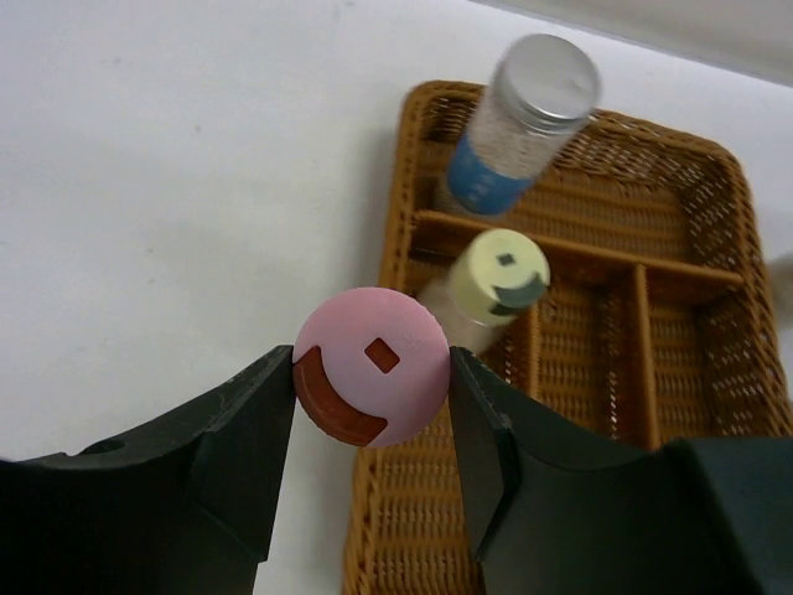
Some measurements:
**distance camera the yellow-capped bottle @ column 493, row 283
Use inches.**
10.3 inches

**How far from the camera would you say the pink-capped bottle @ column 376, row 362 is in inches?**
5.3 inches

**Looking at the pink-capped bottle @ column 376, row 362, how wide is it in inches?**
1.7 inches

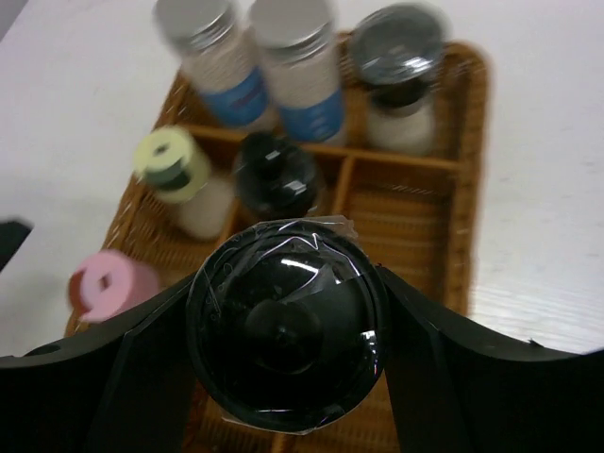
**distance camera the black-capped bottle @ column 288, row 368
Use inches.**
3.8 inches

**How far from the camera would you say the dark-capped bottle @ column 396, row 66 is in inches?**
9.4 inches

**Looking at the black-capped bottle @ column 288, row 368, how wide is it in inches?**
2.2 inches

